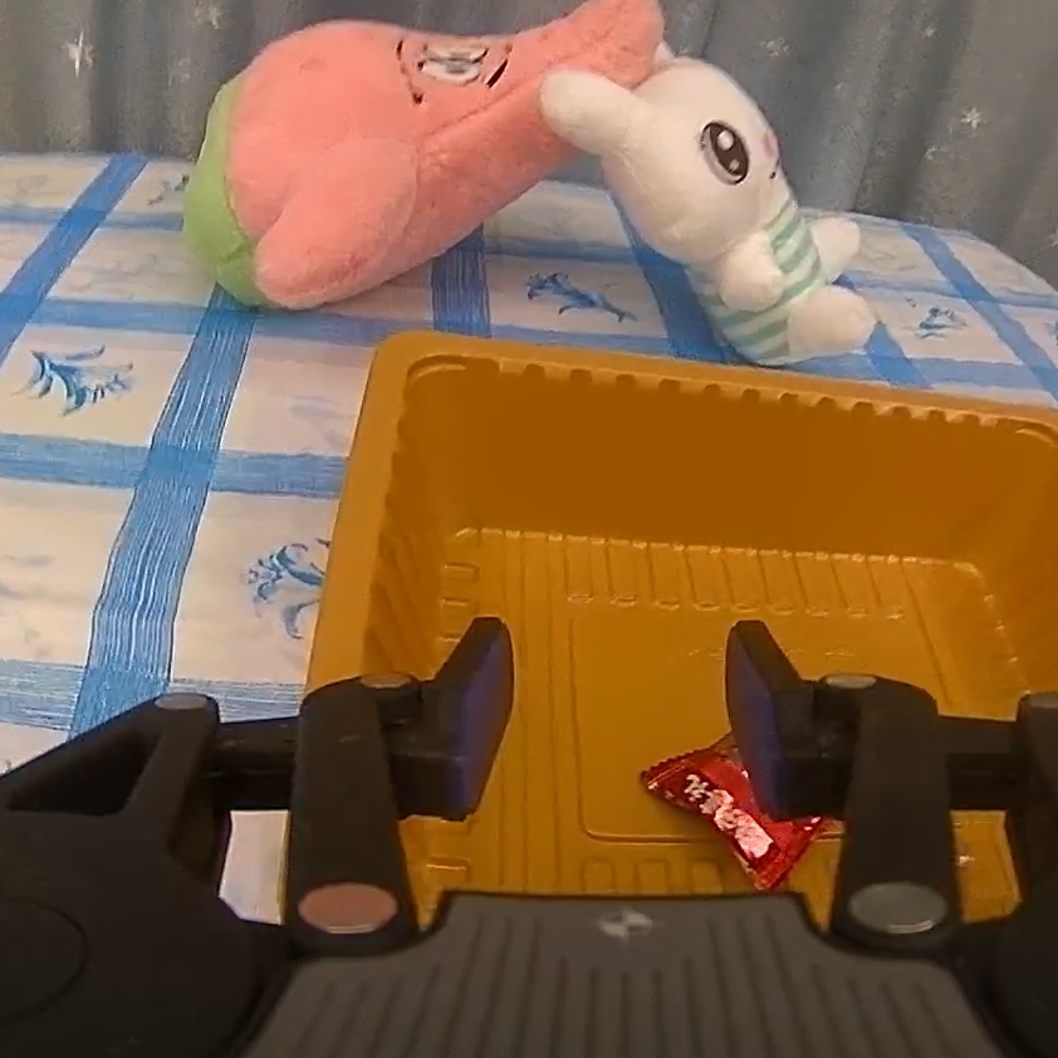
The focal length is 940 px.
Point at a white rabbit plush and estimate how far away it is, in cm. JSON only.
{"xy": [686, 152], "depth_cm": 39.2}
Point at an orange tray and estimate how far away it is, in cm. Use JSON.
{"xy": [617, 504], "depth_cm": 33.5}
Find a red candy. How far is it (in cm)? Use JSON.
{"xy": [708, 782], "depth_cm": 25.1}
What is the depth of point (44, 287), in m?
0.409
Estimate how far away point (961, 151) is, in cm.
74.1
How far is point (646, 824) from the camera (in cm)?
25.1
